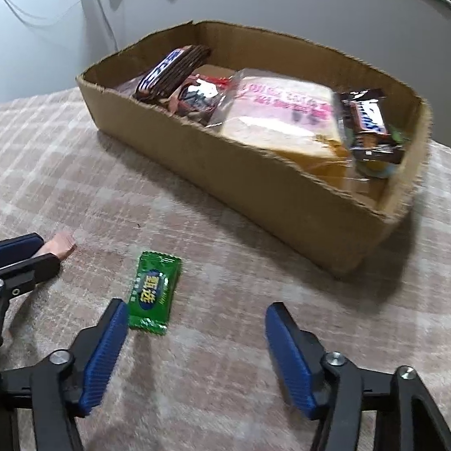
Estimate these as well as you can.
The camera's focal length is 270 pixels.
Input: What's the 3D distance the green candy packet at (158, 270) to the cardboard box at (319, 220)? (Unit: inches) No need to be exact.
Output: 4 in
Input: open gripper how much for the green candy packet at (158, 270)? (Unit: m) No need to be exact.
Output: 0.02 m
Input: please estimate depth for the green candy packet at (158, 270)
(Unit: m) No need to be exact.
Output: 0.15 m
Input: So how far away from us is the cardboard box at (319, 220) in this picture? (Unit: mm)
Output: 113 mm
